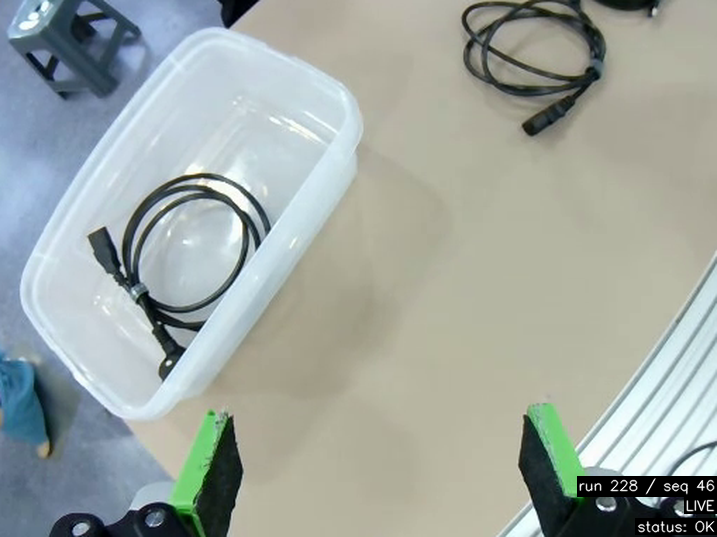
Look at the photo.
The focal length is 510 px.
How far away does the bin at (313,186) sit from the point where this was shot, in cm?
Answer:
39.8 cm.
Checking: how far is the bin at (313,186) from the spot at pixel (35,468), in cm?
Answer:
173.7 cm.
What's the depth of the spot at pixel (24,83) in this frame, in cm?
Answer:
188.9 cm.
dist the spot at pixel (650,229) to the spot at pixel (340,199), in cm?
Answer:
31.2 cm.
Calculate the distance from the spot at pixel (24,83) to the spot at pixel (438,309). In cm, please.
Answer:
232.7 cm.
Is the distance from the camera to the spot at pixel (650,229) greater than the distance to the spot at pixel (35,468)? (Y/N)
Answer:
N.
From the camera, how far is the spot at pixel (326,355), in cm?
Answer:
47.6 cm.
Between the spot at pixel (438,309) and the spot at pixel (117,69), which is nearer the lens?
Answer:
The spot at pixel (438,309).
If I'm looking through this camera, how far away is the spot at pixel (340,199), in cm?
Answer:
50.7 cm.
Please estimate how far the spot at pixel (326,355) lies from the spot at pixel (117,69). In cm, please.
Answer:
180.6 cm.
